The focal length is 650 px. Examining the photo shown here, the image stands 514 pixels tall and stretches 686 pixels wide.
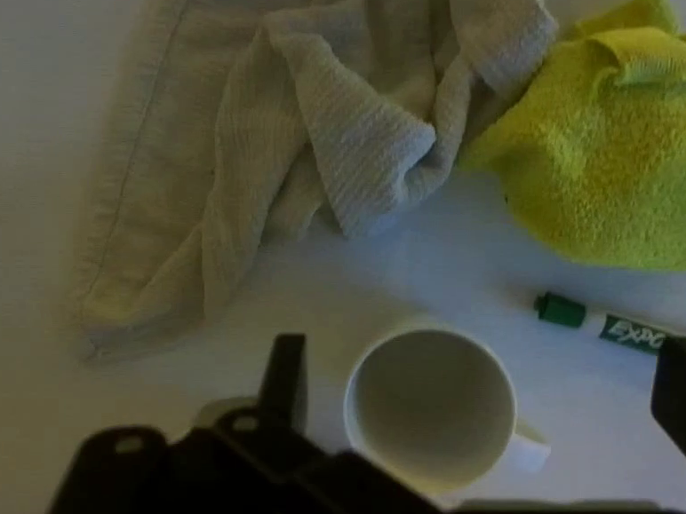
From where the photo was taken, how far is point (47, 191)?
1.413ft

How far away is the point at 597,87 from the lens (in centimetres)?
32.6

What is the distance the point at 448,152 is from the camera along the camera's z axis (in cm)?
35.3

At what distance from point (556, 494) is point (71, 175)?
0.371m

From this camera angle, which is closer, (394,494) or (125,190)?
(394,494)

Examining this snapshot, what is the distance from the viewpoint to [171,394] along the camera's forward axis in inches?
16.89

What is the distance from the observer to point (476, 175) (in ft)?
1.305

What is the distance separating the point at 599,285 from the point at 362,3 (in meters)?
0.222

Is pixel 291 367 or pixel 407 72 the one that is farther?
pixel 407 72

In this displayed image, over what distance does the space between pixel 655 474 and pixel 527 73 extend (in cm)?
25.9

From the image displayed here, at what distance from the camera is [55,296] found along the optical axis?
0.435m

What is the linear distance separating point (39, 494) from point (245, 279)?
0.679 feet

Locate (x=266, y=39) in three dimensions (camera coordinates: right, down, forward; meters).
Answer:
(-0.045, -0.128, 0.386)

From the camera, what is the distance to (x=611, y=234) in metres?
0.333

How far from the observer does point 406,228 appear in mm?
404

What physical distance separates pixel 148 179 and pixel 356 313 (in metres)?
0.158

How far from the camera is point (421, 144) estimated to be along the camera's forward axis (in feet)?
1.122

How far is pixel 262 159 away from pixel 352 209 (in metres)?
0.066

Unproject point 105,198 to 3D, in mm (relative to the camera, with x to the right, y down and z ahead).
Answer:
(-153, -38, 426)

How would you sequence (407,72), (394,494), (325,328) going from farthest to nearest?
(325,328) → (407,72) → (394,494)

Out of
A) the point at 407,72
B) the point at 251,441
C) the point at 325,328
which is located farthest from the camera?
the point at 325,328

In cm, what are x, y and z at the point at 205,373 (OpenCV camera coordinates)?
(-8.9, 7.6, 42.5)

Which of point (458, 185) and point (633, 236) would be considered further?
point (458, 185)
